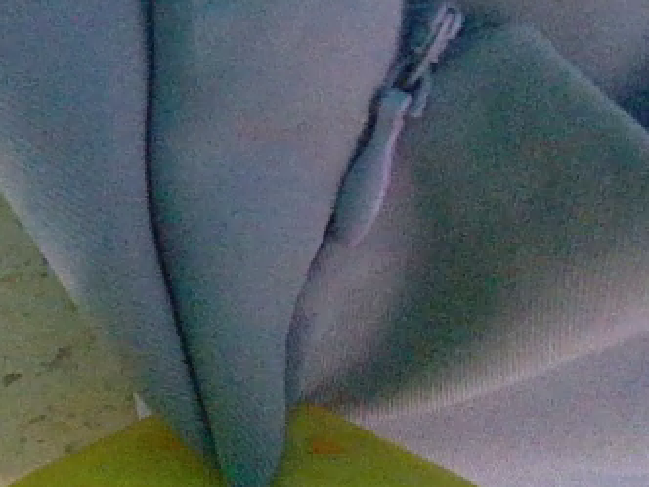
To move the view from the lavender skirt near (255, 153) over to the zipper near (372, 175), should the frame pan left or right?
Right.
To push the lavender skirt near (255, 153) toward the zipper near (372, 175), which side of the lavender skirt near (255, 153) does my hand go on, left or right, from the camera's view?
Left.
